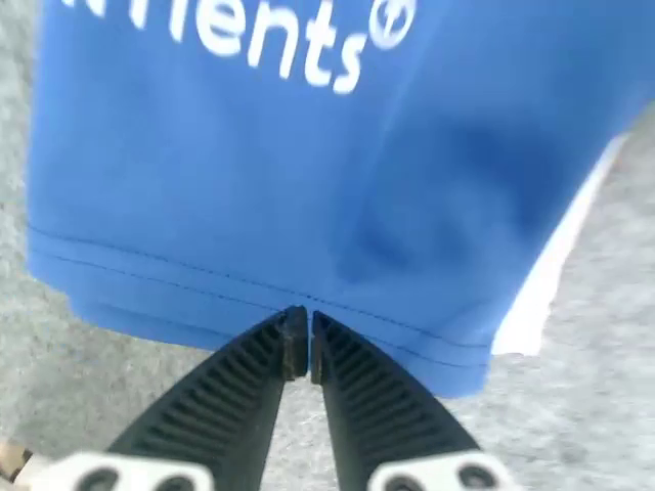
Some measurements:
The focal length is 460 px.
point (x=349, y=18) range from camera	11.6 cm
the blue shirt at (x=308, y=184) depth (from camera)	13.4 cm
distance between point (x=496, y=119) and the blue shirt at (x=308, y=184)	5.4 cm
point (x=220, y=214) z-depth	13.6 cm
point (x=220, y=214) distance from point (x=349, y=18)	6.4 cm
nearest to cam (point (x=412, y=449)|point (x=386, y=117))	point (x=412, y=449)
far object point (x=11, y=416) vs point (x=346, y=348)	point (x=11, y=416)
